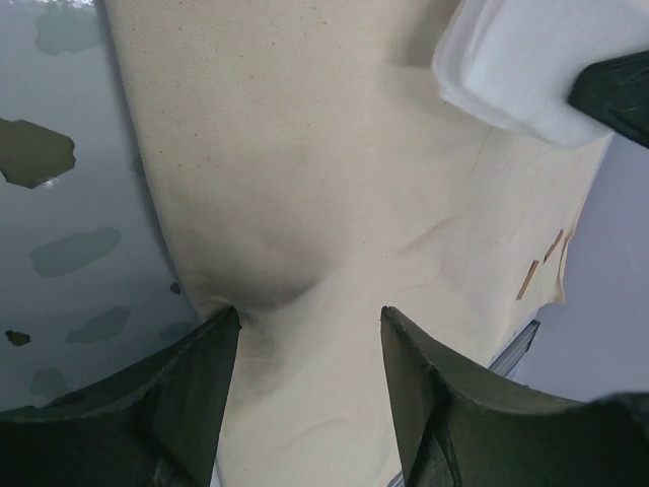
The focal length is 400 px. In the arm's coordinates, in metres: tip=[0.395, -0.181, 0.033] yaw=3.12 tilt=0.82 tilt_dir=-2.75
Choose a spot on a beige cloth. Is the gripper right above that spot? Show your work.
Beige cloth: at (326, 195)
Where the gripper would land: (274, 288)
Offset right in the image: about 0.028 m
Offset up in the image: about 0.033 m
Image right, in the arm's axes = (cos(yaw), sin(yaw)) = (cos(3.12), sin(3.12)) = (-1.000, 0.022)
Image up, in the arm's axes = (-sin(yaw), cos(yaw)) = (-0.022, -1.000)
Move = offset right * image right + offset up * image up = 0.028 * (-1.000, 0.022) + 0.033 * (-0.022, -1.000) = (-0.029, -0.032) m
New position = tip + move = (0.395, -0.181) + (-0.029, -0.032) = (0.366, -0.213) m
Length of the move = sqrt((-0.029)^2 + (-0.032)^2) = 0.043 m
Lined up (within 0.02 m)? 0.043 >= 0.02, so no
